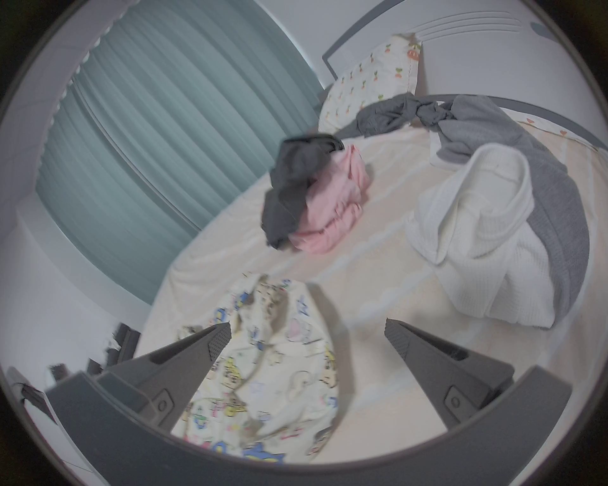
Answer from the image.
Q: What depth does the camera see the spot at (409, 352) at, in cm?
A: 6.5 cm
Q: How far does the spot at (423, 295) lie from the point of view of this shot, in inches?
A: 5.4 in
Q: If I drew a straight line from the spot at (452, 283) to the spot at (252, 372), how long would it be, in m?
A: 0.260 m
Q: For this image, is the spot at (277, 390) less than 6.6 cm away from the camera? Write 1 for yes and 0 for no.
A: 0
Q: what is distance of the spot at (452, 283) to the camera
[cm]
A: 12.4 cm
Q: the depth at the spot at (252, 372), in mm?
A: 182 mm
